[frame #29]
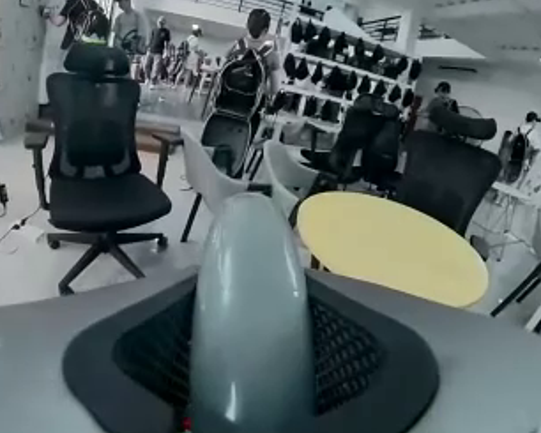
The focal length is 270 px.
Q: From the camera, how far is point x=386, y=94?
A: Looks like 298 centimeters.
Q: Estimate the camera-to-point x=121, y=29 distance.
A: It's roughly 264 centimeters from the lens.
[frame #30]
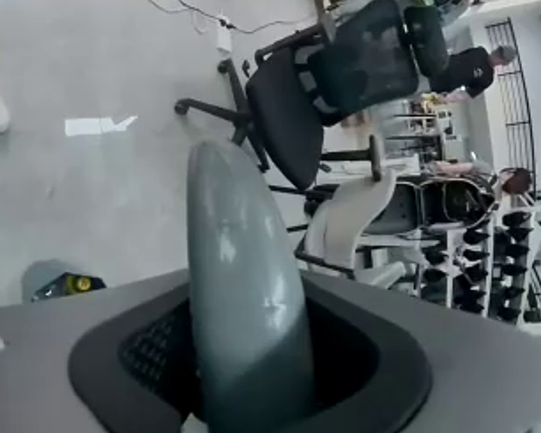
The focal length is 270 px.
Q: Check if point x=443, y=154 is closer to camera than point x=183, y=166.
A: no
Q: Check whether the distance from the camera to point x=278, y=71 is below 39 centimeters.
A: no
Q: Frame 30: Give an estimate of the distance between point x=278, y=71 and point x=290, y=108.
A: That's roughly 16 centimeters.
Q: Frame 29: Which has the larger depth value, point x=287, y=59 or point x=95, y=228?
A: I think point x=287, y=59.
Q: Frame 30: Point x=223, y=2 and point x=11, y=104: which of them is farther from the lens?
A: It would be point x=223, y=2.
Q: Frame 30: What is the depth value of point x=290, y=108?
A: Its depth is about 100 centimeters.
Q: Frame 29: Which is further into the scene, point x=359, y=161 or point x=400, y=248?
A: The farther one is point x=359, y=161.
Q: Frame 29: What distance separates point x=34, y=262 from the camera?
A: Depth: 111 centimeters.
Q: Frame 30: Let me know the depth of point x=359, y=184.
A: About 108 centimeters.
